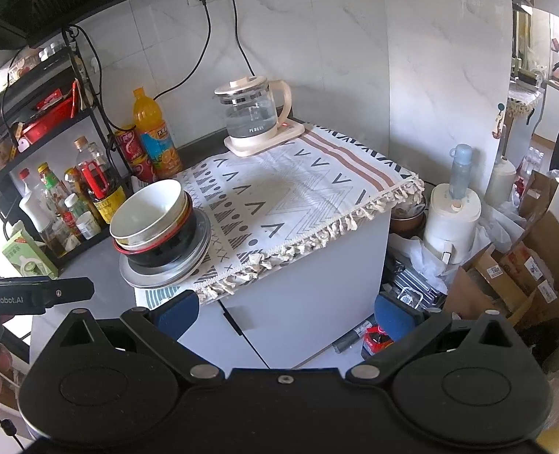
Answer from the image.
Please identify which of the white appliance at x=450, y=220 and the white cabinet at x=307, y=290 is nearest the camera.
the white cabinet
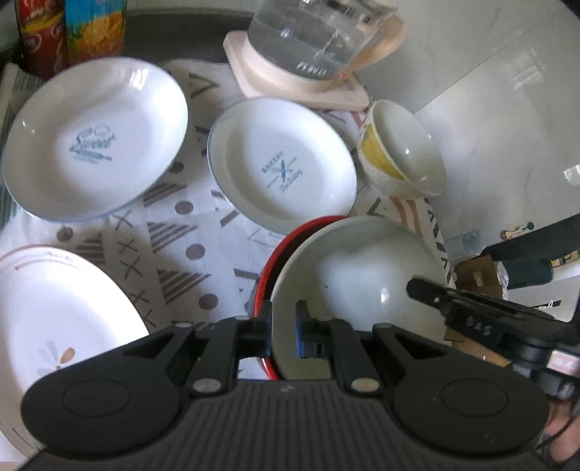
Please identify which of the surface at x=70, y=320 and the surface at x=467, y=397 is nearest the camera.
the surface at x=467, y=397
